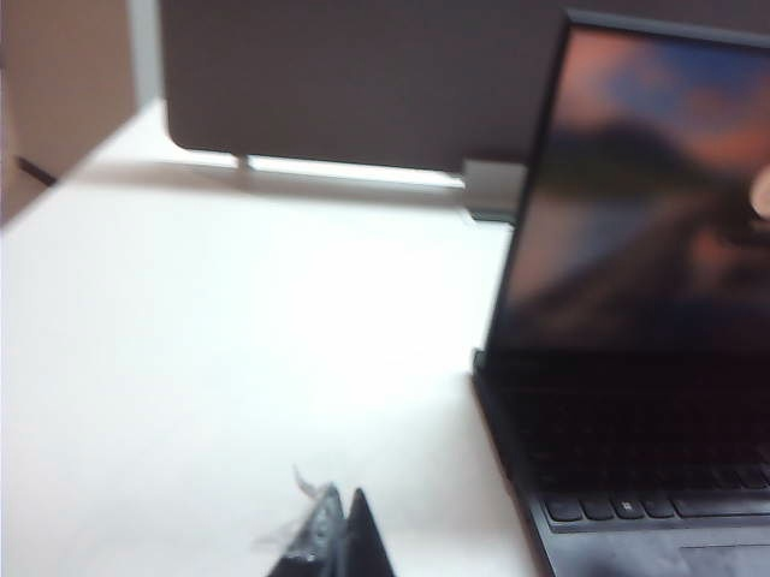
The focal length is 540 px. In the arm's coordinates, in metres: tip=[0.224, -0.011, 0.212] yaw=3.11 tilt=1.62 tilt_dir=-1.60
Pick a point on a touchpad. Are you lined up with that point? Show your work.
Touchpad: pixel (734, 559)
Where the gripper would land if it went straight down: below the image
Offset right in the image ~ 0.209 m
Offset up in the image ~ 0.134 m
Image right, in the arm's axes = (cos(yaw), sin(yaw)) = (cos(3.11), sin(3.11)) = (-1.000, 0.032)
Image up, in the arm's axes = (-sin(yaw), cos(yaw)) = (-0.032, -1.000)
Move = offset right * image right + offset up * image up = 0.209 * (-1.000, 0.032) + 0.134 * (-0.032, -1.000) = (-0.213, -0.127) m
New position = tip + move = (0.224, -0.011) + (-0.213, -0.127) = (0.011, -0.138) m
Length of the move = sqrt((-0.213)**2 + (-0.127)**2) = 0.248 m
Lined up (within 0.02 m)? 0.248 >= 0.02, so no
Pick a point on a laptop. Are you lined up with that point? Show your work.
Laptop: pixel (621, 369)
Where the gripper would land if it went straight down: below the image
Offset right in the image ~ 0.198 m
Offset up in the image ~ 0.289 m
Image right, in the arm's axes = (cos(yaw), sin(yaw)) = (cos(3.11), sin(3.11)) = (-1.000, 0.032)
Image up, in the arm's axes = (-sin(yaw), cos(yaw)) = (-0.032, -1.000)
Move = offset right * image right + offset up * image up = 0.198 * (-1.000, 0.032) + 0.289 * (-0.032, -1.000) = (-0.207, -0.283) m
New position = tip + move = (0.224, -0.011) + (-0.207, -0.283) = (0.017, -0.294) m
Length of the move = sqrt((-0.207)**2 + (-0.283)**2) = 0.351 m
Lined up (within 0.02 m)? 0.351 >= 0.02, so no
